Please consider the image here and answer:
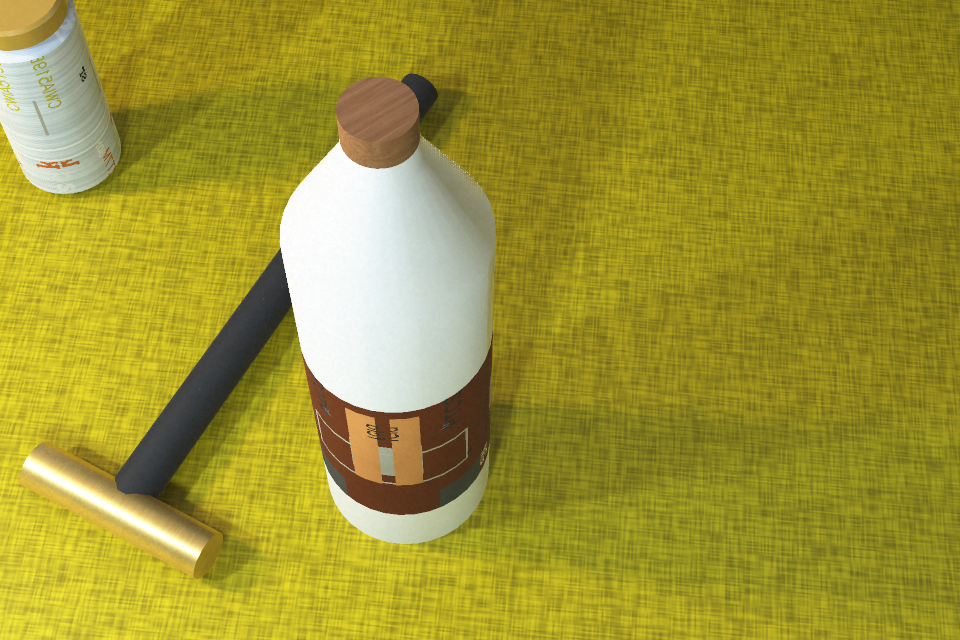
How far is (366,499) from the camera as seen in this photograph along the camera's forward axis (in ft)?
2.38

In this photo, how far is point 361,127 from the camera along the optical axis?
51.6 cm

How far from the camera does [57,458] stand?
763mm

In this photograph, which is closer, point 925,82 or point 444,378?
point 444,378

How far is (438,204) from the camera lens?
55.1cm

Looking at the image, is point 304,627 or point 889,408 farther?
point 889,408

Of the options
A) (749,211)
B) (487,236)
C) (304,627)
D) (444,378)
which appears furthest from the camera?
(749,211)

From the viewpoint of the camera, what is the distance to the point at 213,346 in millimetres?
800

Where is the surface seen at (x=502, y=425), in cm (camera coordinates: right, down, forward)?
(1.3, 5.9, 80.3)

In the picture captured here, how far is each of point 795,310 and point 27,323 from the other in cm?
44.5

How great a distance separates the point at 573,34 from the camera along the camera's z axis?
94.7cm

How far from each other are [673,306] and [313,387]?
0.874 ft

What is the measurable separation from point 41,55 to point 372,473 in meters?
0.29

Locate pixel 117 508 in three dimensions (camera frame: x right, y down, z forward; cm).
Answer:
(-18.8, 9.8, 74.8)

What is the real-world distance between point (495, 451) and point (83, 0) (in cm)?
42.6

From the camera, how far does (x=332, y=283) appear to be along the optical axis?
1.845 feet

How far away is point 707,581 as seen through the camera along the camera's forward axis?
758 millimetres

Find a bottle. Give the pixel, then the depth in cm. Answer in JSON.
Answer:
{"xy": [394, 318], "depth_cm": 56.5}
